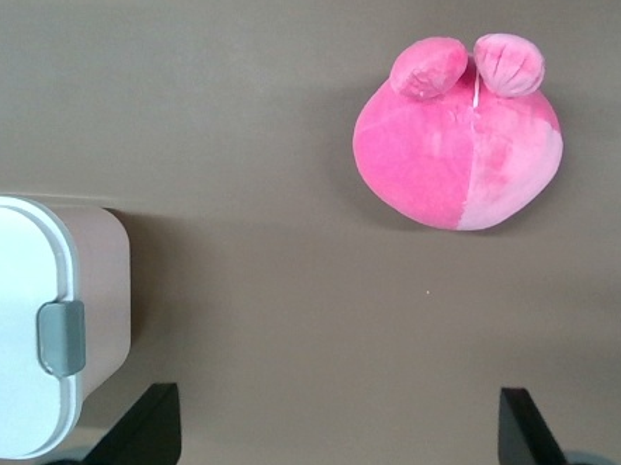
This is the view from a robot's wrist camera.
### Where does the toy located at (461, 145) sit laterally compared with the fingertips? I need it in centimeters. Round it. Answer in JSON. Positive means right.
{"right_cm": 8}

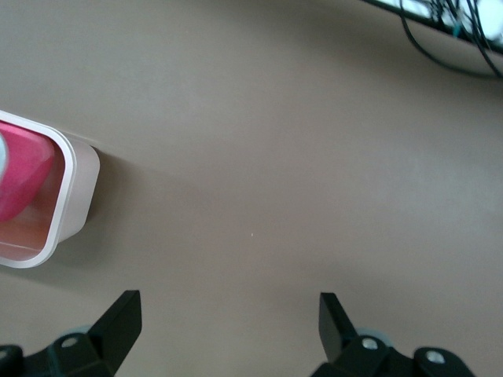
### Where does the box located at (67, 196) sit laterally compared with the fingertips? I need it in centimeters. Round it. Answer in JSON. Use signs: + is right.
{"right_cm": -28}

